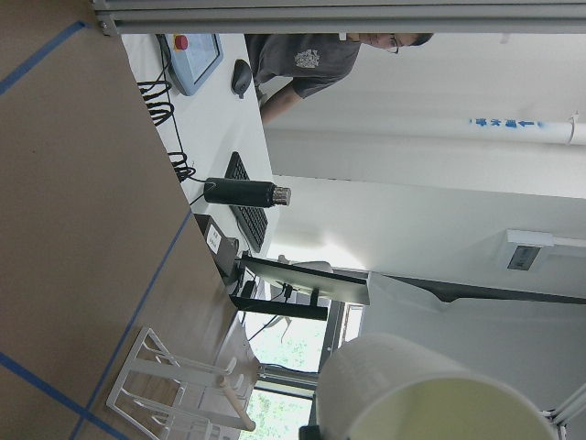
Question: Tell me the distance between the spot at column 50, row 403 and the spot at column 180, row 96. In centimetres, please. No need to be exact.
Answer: 68 centimetres

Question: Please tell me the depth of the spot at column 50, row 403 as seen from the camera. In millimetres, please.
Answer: 533 millimetres

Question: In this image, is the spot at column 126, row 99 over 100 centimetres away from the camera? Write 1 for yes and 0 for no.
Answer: 0

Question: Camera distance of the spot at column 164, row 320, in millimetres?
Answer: 793 millimetres

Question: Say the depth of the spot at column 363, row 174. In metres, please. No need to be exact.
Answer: 2.43 metres

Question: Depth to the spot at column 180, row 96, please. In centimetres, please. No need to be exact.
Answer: 97 centimetres

